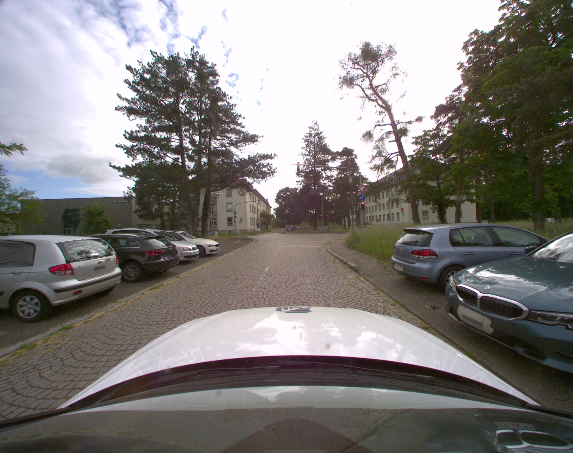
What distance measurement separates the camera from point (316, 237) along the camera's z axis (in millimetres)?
28426

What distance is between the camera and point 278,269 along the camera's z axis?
25.4 feet

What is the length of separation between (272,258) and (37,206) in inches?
1714

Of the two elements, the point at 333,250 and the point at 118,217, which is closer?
the point at 333,250

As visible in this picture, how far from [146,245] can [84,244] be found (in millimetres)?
1477

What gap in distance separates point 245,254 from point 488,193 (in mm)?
22516

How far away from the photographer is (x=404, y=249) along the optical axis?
5.20 m

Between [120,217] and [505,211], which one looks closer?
[120,217]

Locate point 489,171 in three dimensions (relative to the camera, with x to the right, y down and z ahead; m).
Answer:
(16.29, -4.38, 17.55)

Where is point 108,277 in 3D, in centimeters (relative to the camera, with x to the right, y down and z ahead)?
(-403, 113, 475)

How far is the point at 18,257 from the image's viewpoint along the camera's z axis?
3941mm

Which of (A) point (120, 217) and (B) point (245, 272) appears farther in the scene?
(A) point (120, 217)

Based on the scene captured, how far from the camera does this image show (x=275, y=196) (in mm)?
64836

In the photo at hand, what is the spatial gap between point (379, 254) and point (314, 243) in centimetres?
984

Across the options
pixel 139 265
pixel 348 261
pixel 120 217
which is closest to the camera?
pixel 139 265

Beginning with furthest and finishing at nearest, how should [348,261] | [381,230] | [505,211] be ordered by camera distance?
[505,211] → [381,230] → [348,261]

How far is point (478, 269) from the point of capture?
122 inches

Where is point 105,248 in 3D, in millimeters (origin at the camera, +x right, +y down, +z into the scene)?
(-4473, 565, 5186)

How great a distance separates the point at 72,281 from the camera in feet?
13.1

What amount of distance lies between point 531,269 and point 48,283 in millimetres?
7428

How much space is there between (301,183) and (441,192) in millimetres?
28942

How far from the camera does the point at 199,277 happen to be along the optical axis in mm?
7095

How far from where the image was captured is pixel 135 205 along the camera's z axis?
54364 mm
